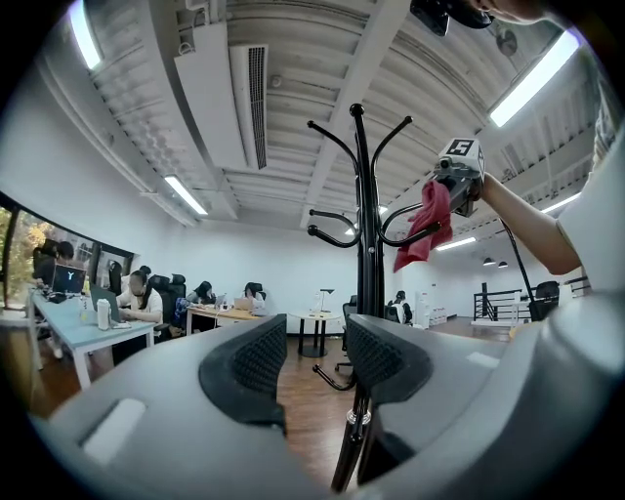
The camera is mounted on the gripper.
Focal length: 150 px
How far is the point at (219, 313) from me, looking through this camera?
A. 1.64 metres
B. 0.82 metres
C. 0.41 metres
A.

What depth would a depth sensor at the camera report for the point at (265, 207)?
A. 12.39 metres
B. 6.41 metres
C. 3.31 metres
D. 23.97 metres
C.

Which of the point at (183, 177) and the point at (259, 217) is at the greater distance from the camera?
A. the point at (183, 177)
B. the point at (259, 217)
B.

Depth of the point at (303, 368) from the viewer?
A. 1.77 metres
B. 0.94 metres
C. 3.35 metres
A.

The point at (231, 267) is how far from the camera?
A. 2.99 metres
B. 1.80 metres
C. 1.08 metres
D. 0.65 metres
A.

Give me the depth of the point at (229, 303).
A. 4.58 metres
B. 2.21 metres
B.

